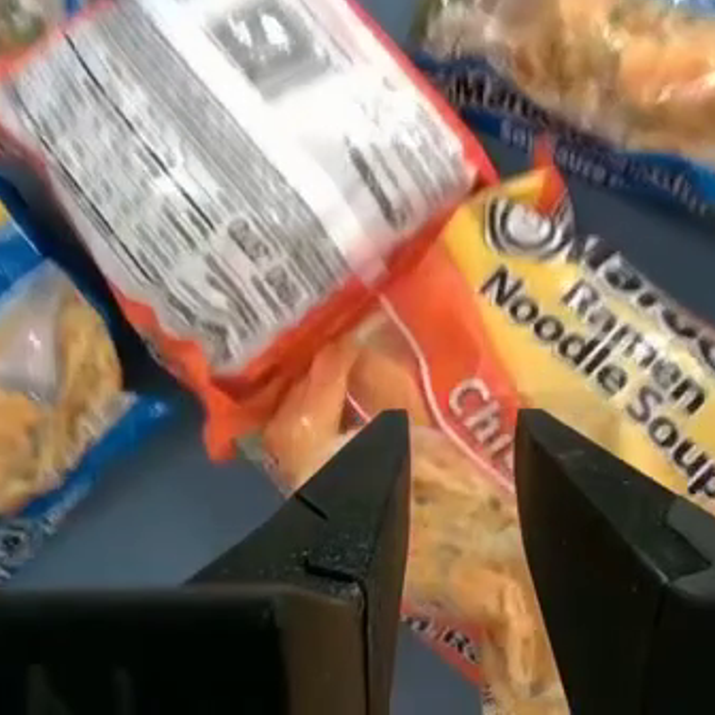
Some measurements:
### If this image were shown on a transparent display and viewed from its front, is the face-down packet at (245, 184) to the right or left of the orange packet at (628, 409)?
left

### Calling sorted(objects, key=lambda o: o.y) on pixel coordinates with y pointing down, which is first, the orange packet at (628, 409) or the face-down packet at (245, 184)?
the face-down packet

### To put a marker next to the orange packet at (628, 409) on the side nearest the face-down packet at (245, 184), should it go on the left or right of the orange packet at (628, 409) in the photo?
left

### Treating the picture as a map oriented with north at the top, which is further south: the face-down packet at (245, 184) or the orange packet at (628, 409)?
the orange packet

